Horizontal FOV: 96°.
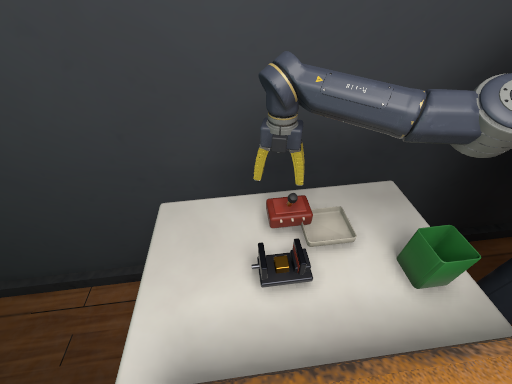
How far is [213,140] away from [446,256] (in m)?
0.747

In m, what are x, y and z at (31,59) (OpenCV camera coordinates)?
(-0.579, -0.342, 0.593)

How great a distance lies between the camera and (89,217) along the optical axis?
1.008m

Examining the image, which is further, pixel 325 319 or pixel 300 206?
pixel 300 206

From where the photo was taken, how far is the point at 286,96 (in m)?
0.415

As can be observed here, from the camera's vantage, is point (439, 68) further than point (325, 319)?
Yes

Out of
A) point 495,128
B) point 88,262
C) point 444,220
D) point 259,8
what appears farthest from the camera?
point 444,220

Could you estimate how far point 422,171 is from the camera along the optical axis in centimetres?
104.6

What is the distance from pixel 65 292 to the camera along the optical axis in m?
1.306

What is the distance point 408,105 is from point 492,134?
0.394ft

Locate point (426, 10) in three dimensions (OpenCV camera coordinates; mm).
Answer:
(457, -487, 617)

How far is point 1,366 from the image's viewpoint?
1066mm

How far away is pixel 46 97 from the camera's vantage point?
25.92 inches

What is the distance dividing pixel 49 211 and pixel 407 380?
4.117 feet

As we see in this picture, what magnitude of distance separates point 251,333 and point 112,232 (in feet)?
2.963

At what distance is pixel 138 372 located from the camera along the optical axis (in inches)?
18.07

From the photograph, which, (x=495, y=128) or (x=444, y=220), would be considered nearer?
(x=495, y=128)

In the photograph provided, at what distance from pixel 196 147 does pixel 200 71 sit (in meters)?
0.257

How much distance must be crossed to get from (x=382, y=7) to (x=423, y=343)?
0.809m

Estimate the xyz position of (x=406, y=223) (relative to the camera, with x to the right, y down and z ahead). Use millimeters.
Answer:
(460, 96, 704)

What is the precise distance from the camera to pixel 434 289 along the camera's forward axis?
560mm

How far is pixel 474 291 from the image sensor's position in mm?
554

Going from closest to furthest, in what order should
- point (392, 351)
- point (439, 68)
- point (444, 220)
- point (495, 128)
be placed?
point (495, 128) → point (392, 351) → point (439, 68) → point (444, 220)
